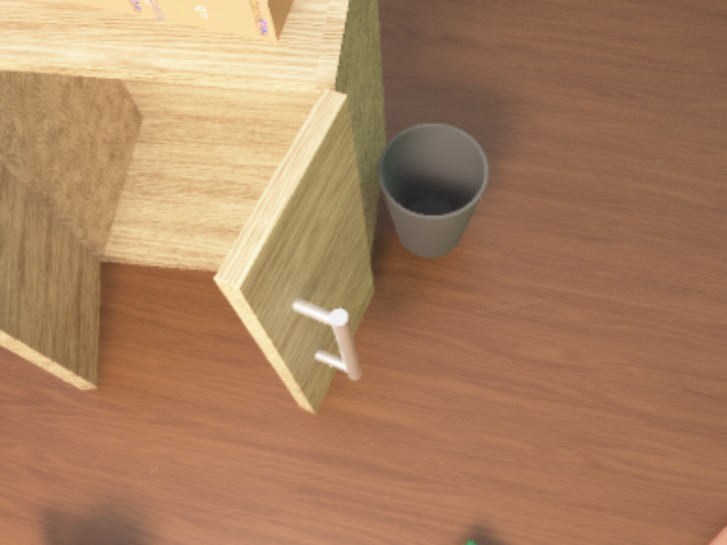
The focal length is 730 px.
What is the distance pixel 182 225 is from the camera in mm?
690

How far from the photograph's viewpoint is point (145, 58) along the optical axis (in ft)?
1.324

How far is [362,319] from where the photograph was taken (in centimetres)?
65.5

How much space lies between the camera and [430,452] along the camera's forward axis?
0.607m

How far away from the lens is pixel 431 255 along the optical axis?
2.188 ft

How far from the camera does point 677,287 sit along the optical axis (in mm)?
647

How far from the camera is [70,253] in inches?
24.51
